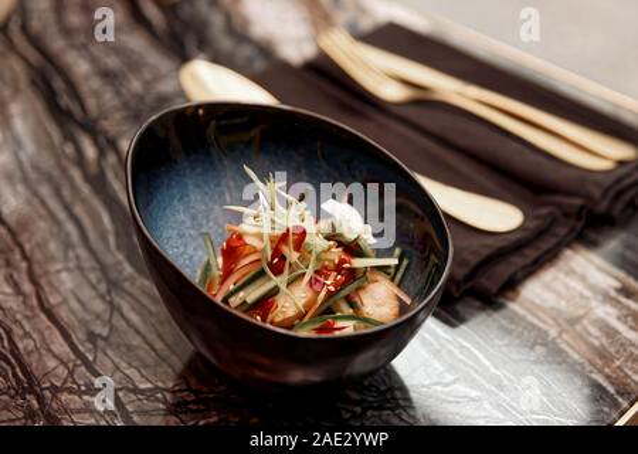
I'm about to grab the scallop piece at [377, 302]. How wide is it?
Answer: 2.0 centimetres
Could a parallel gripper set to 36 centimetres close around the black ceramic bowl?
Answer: Yes
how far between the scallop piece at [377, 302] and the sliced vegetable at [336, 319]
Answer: 2.4 centimetres
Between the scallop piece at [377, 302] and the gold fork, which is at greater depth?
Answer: The gold fork
